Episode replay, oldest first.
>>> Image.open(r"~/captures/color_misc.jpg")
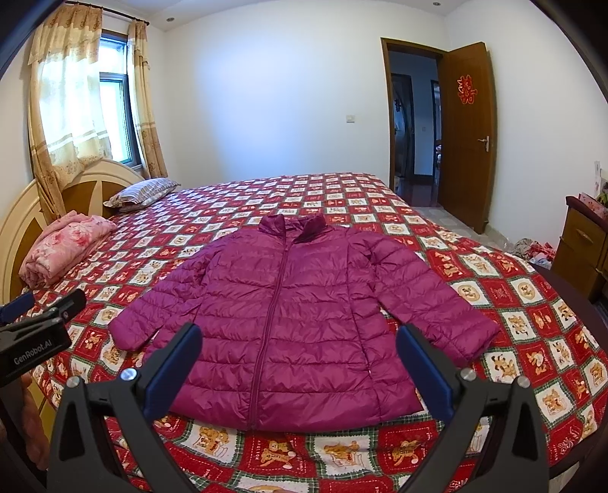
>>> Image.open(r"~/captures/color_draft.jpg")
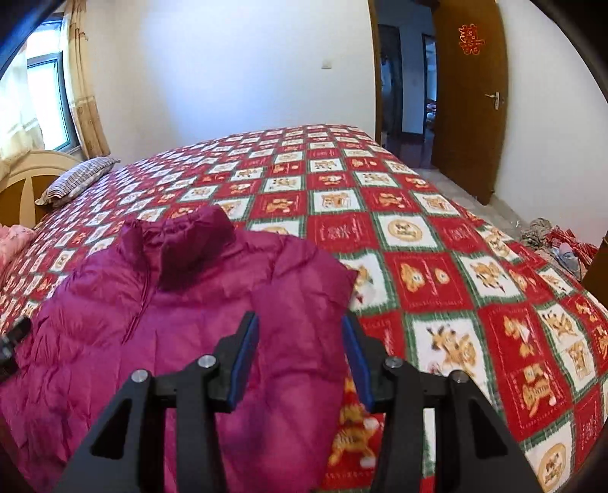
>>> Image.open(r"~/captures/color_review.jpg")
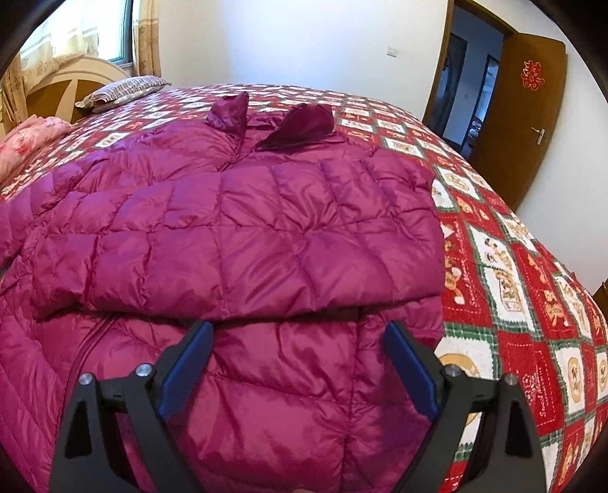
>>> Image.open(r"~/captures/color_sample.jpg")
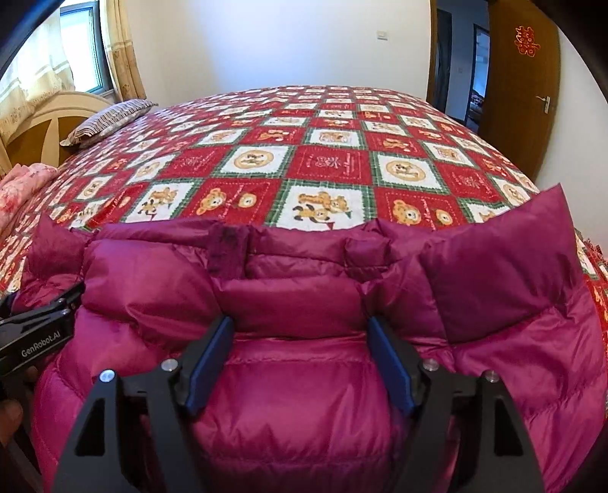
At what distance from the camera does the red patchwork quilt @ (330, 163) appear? 0.262 m
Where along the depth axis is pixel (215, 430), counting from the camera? 0.063 m
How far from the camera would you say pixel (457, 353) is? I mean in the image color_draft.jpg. 0.159 m
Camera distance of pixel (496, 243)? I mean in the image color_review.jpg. 0.211 m
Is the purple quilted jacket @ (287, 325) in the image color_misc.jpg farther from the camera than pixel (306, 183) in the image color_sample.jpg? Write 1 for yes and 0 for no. 1
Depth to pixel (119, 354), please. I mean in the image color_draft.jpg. 0.173 m
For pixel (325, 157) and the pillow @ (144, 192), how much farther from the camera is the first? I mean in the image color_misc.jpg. 0.916 m
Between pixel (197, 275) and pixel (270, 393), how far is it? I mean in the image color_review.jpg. 0.073 m
